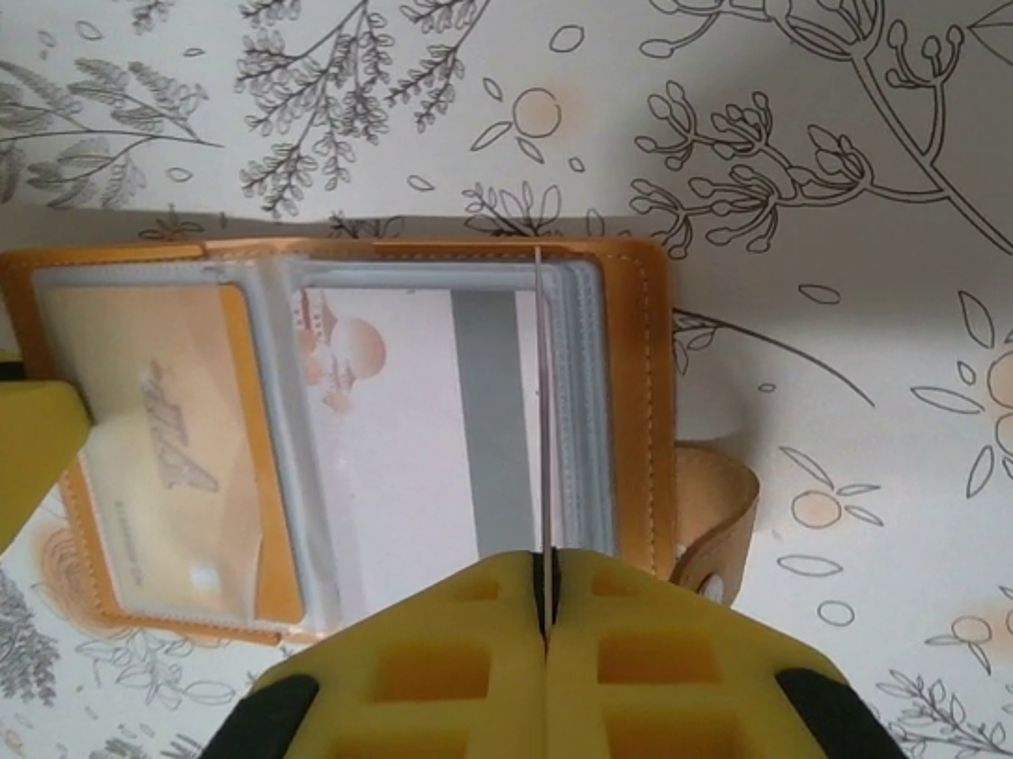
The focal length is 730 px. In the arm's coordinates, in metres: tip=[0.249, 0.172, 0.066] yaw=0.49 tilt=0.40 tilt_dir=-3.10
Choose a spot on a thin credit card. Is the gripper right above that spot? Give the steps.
Thin credit card: pixel (543, 405)
Spot straight below the gripper: (634, 433)
Offset right in the image: about -0.016 m
Offset up in the image: about 0.005 m
Image right, in the arm's axes = (cos(yaw), sin(yaw)) = (cos(0.49), sin(0.49)) = (0.882, 0.471)
Image up, in the arm's axes = (-sin(yaw), cos(yaw)) = (-0.471, 0.882)
Move = offset right * image right + offset up * image up = -0.016 * (0.882, 0.471) + 0.005 * (-0.471, 0.882) = (-0.016, -0.003) m
Goal = tip + move = (0.249, 0.172) + (-0.016, -0.003) = (0.233, 0.169) m
Distance to move = sqrt((-0.016)^2 + (-0.003)^2) = 0.016 m
Lined up (within 0.02 m)? 0.016 < 0.02, so yes
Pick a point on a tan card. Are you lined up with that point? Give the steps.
Tan card: pixel (176, 442)
Spot straight below the gripper: (634, 433)
Offset right in the image: about -0.109 m
Offset up in the image: about -0.015 m
Image right, in the arm's axes = (cos(yaw), sin(yaw)) = (cos(0.49), sin(0.49)) = (0.882, 0.471)
Image up, in the arm's axes = (-sin(yaw), cos(yaw)) = (-0.471, 0.882)
Move = offset right * image right + offset up * image up = -0.109 * (0.882, 0.471) + (-0.015) * (-0.471, 0.882) = (-0.089, -0.065) m
Goal = tip + move = (0.249, 0.172) + (-0.089, -0.065) = (0.160, 0.107) m
Distance to move = sqrt((-0.089)^2 + (-0.065)^2) = 0.110 m
Lined up (within 0.02 m)? 0.110 >= 0.02, so no
